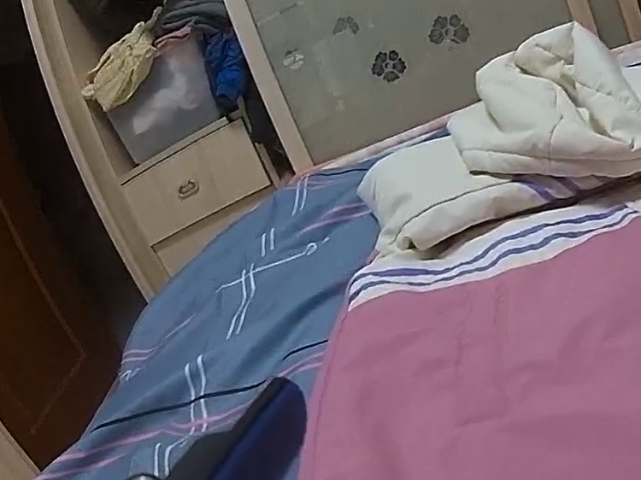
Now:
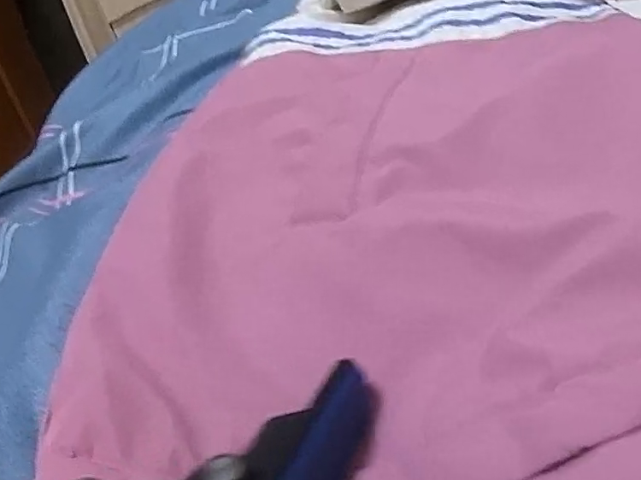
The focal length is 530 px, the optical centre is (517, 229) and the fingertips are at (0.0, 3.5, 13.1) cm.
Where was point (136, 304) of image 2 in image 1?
out of view
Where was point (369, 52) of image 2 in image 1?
[456, 285]
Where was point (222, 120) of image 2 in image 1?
[365, 355]
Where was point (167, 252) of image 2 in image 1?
[369, 457]
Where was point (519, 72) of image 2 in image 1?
[581, 284]
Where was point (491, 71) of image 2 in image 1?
[561, 287]
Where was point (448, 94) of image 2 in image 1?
[537, 315]
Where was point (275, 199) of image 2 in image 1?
[439, 409]
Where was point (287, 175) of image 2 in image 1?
[441, 391]
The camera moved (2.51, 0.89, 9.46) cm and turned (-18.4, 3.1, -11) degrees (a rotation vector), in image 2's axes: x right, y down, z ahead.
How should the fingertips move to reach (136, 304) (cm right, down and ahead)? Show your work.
Match in image 1: out of view, so can't triangulate
Depth ≈ 13.6 cm
Right of the camera ≈ -12.2 cm
Down from the camera ≈ 2.4 cm
From the fingertips = (right, down, depth) − fingertips = (-12.2, 2.4, 13.6) − (0.0, 3.5, 13.1) = (-12.2, -1.1, 0.5) cm
If I closed now, would that point be between the fingertips? no
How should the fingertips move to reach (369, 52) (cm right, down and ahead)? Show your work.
Match in image 1: (456, 285)
Lens distortion: too large to triangulate
Depth ≈ 28.5 cm
Right of the camera ≈ -8.5 cm
Down from the camera ≈ -10.2 cm
From the fingertips = (right, down, depth) − fingertips = (-8.5, -10.2, 28.5) − (0.0, 3.5, 13.1) = (-8.5, -13.7, 15.4) cm
If I closed now, would that point be between the fingertips? no
